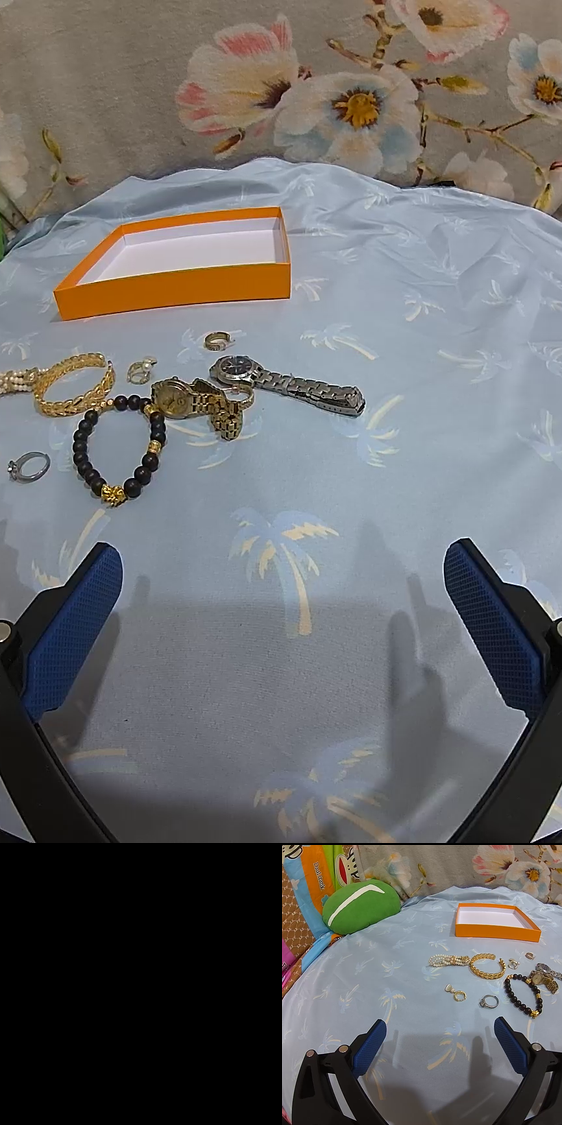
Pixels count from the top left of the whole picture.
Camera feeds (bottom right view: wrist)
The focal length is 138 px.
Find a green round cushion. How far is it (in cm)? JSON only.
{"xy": [360, 907], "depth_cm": 42.3}
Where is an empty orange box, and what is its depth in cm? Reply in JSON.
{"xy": [496, 932], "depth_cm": 27.1}
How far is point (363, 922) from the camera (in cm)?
44.5
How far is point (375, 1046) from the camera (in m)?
0.088
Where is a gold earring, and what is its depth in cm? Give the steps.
Location: (457, 993)
Endpoints: (444, 988), (465, 999)
Size in pixels = sqrt((465 - 444)^2 + (999 - 988)^2) = 24 px
Physical size: about 3.2 cm
Depth = focal length * physical size / size in pixels = 138 * 3.2 / 24 = 18.4 cm
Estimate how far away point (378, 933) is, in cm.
37.6
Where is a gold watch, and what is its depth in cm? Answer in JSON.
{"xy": [544, 979], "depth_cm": 16.6}
